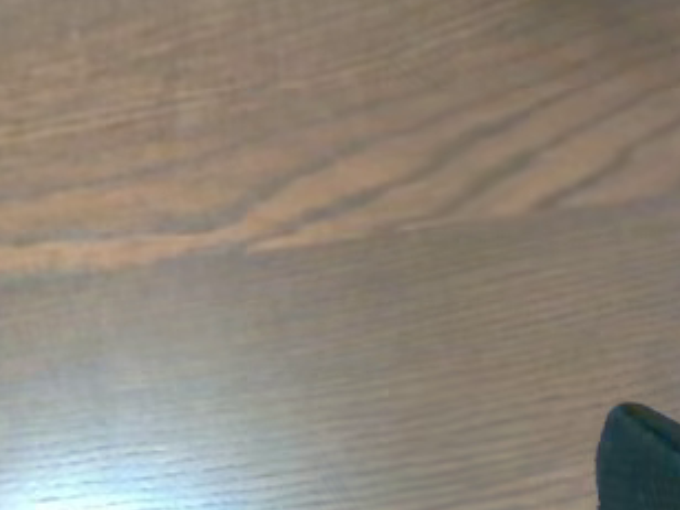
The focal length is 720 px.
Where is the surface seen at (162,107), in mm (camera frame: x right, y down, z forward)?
(-95, -79, 369)

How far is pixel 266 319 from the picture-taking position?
358 millimetres

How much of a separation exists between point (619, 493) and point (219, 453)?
0.925 ft

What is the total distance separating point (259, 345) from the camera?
14.05 inches

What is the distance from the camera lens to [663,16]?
0.369 meters

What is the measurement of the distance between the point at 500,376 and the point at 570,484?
5.6 centimetres

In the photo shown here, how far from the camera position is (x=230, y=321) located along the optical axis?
1.174 feet

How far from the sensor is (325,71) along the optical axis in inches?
14.53

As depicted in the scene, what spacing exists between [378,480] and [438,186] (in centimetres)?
14.3

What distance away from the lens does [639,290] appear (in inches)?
14.07

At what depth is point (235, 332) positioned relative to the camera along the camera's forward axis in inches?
14.07

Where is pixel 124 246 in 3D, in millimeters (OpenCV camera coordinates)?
(-112, -4, 362)

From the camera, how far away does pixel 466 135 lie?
36.5 cm

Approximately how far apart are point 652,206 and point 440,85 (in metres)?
0.115

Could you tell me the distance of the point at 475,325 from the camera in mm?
356

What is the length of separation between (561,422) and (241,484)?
0.499ft

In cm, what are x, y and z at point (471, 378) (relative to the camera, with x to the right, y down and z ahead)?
(6.0, 5.7, 35.4)

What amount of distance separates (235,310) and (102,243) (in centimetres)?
7.8
